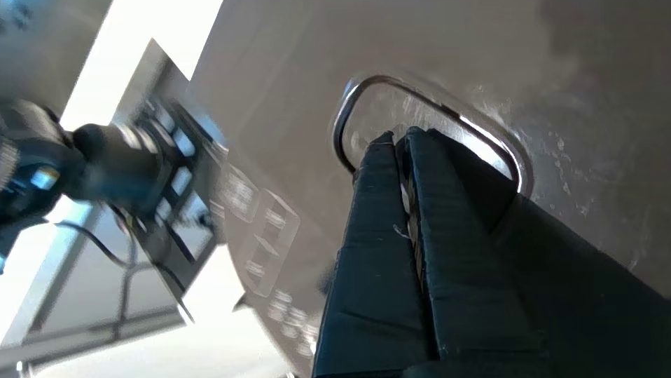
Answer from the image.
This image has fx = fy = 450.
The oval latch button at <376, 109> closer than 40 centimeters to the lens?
yes
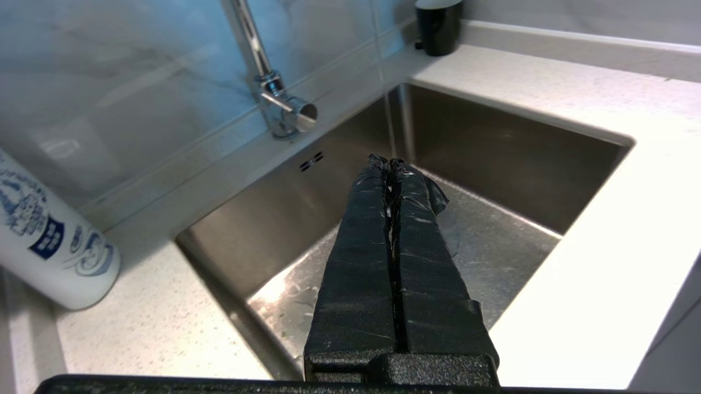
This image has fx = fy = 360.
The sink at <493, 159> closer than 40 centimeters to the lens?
no
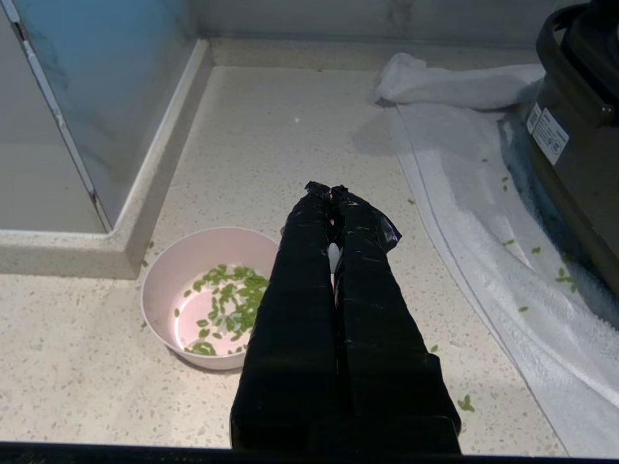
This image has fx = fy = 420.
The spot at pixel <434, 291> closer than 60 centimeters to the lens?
yes
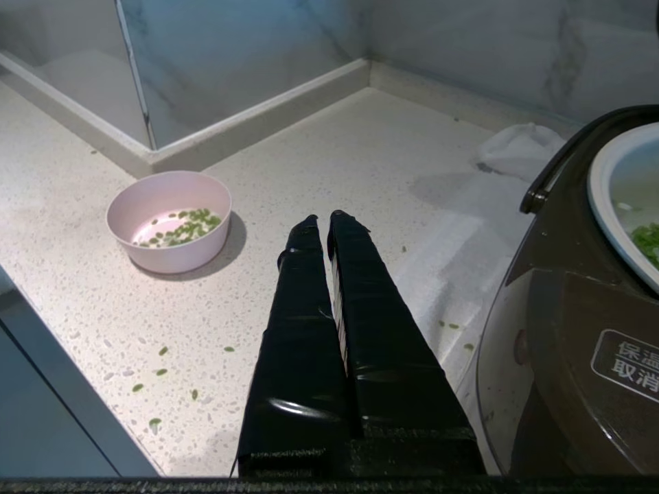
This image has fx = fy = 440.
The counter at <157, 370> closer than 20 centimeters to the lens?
no
